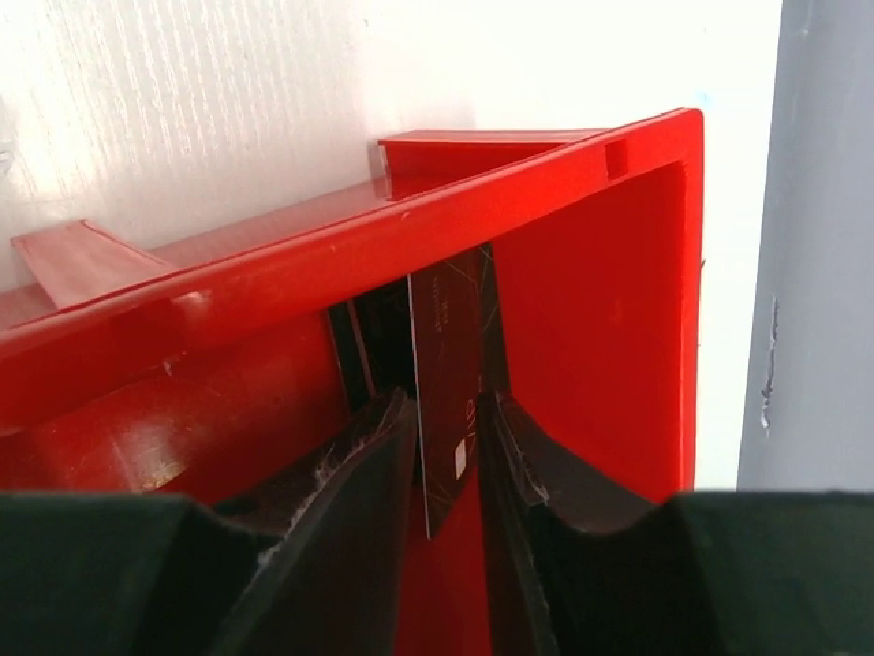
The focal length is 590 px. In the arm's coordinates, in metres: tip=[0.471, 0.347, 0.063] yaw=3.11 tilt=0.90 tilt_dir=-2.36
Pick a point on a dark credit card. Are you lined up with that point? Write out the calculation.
Dark credit card: pixel (444, 286)
Spot straight below the gripper: (429, 391)
Offset right in the image ≈ 0.009 m
Offset up in the image ≈ 0.026 m
Image right, in the arm's axes = (cos(yaw), sin(yaw)) = (cos(3.11), sin(3.11)) = (-1.000, 0.032)
Image up, in the arm's axes = (-sin(yaw), cos(yaw)) = (-0.032, -1.000)
Move = offset right × image right + offset up × image up = 0.009 × (-1.000, 0.032) + 0.026 × (-0.032, -1.000) = (-0.010, -0.026) m
New position = tip + move = (0.471, 0.347) + (-0.010, -0.026) = (0.461, 0.321) m
Distance to move = √((-0.010)² + (-0.026)²) = 0.028 m
Lined up (within 0.02 m)? 0.028 ≥ 0.02, so no
